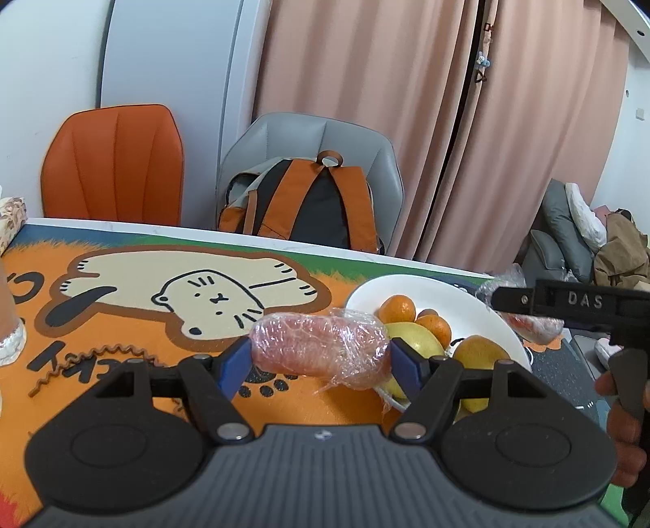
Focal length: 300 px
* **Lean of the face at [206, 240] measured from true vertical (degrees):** 90°
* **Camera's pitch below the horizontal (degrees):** 31°
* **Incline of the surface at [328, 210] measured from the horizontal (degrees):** 37°
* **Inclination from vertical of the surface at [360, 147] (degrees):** 35°
